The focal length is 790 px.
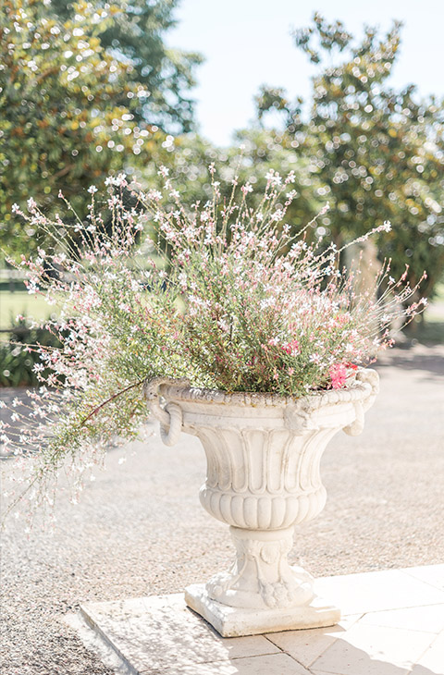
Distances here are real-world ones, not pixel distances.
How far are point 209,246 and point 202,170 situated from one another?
9639 millimetres

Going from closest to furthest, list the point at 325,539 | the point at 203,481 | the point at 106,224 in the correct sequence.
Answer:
1. the point at 325,539
2. the point at 203,481
3. the point at 106,224

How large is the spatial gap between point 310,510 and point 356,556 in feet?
4.05

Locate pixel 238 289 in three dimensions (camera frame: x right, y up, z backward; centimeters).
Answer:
(6, 18, -303)

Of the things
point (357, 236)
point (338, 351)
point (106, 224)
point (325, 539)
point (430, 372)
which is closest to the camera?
point (338, 351)

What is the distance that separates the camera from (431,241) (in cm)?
1756

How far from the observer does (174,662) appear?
294 centimetres

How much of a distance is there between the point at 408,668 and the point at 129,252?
6.46 ft

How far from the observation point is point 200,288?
10.3 ft

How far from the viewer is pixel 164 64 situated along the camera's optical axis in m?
24.1

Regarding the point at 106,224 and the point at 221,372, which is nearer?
the point at 221,372

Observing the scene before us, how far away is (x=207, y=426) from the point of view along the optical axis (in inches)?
122

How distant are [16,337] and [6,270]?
0.94 meters

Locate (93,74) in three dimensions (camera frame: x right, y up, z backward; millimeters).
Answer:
(-1536, 3156, -9531)

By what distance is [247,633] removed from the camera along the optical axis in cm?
315

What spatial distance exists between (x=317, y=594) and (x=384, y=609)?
312 millimetres

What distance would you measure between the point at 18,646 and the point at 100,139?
7176mm

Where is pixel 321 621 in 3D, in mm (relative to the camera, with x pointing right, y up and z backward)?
(405, -1159, -3238)

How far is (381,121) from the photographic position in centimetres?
1478

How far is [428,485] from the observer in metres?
5.95

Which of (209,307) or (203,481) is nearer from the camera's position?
(209,307)

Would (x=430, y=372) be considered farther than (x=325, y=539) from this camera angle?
Yes

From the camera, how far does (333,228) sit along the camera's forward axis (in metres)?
14.9
